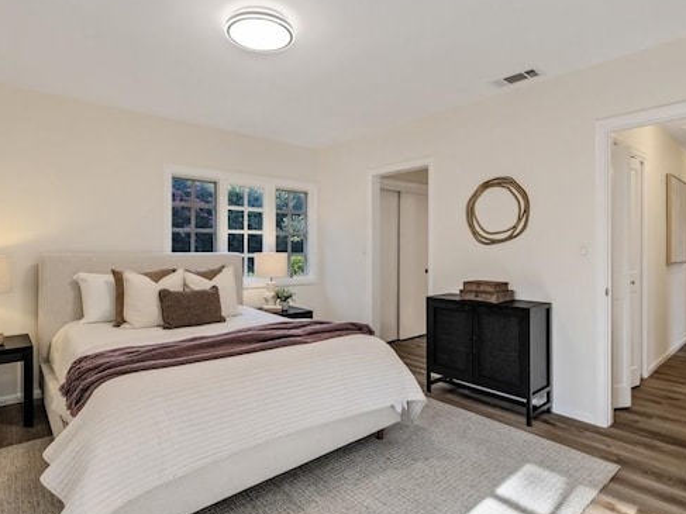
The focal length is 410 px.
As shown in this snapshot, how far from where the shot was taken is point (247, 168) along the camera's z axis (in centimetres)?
468

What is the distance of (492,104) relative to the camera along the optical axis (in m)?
3.59

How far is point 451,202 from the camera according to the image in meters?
3.93

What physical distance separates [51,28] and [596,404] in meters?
4.34

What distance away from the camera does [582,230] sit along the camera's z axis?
307 cm

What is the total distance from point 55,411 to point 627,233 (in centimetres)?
429

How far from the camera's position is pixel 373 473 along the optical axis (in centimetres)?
231

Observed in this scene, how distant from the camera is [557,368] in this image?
324 cm

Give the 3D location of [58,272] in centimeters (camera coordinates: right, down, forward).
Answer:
(-230, 12, 327)

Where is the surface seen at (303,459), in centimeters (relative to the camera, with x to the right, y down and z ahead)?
(-21, 106, 218)

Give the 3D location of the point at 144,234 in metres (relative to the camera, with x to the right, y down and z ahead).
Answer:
(-1.94, -0.22, 3.95)

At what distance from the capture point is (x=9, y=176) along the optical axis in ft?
10.6

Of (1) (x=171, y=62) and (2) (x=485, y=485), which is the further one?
(1) (x=171, y=62)

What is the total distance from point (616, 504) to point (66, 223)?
427cm

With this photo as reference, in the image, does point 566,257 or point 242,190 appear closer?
point 566,257

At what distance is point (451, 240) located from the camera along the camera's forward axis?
3942 millimetres

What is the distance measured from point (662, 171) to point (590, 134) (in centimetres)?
234

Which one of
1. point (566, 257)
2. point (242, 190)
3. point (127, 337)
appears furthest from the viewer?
point (242, 190)

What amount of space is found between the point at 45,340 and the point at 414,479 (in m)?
2.92

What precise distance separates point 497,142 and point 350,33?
5.65 feet

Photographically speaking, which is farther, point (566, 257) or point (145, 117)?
point (145, 117)

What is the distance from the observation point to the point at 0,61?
2.80 m

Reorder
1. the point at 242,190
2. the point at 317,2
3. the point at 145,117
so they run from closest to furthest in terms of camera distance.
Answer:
the point at 317,2 < the point at 145,117 < the point at 242,190
